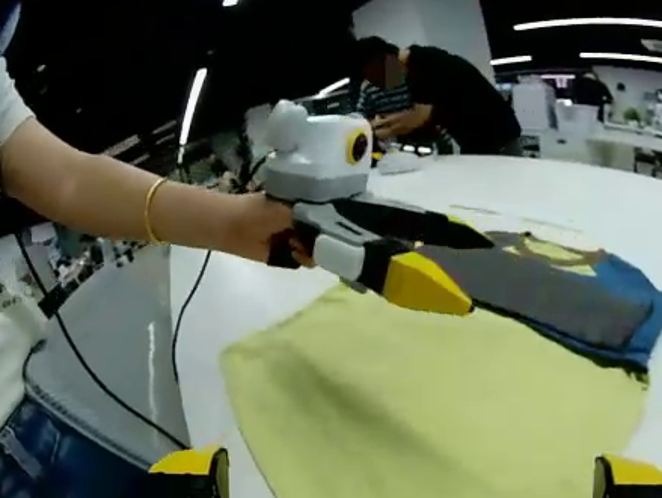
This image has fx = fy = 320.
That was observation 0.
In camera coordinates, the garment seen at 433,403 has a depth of 20.3 cm.
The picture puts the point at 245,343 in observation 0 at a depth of 36.3 cm.
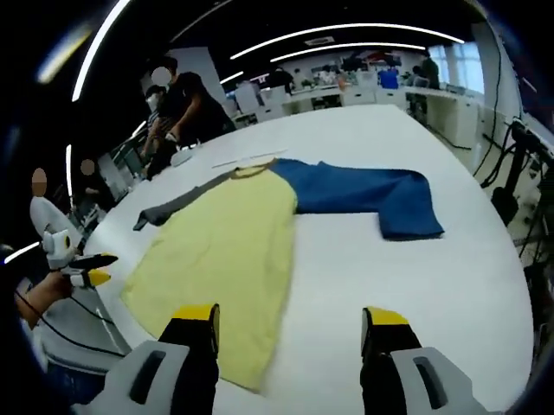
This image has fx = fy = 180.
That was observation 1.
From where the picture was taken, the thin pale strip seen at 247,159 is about 51.9 cm away.
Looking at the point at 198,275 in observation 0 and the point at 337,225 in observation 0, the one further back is the point at 198,275 in observation 0.
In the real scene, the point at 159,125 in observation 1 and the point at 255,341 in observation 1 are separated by 169.8 cm, point to point.
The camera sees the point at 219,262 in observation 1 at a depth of 24.9 cm.
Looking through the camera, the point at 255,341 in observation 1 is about 15.3 cm away.
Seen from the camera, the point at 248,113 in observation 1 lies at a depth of 224.2 cm.
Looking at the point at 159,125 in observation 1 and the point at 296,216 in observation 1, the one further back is the point at 159,125 in observation 1.
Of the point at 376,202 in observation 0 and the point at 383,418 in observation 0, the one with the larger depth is the point at 376,202 in observation 0.
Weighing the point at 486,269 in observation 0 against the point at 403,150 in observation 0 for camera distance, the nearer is the point at 486,269 in observation 0.
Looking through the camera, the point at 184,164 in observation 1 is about 83.8 cm away.
